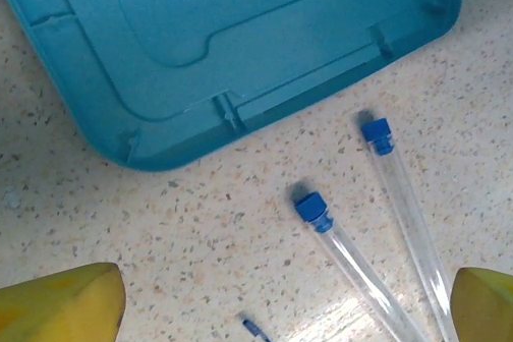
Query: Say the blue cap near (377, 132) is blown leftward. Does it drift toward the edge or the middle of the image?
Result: the middle
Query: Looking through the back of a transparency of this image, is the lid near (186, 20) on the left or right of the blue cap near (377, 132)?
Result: right
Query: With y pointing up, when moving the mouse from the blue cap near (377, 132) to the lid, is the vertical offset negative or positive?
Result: positive
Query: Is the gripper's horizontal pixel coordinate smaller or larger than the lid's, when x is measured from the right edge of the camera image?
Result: smaller
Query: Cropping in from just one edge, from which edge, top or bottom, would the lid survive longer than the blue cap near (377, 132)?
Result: bottom
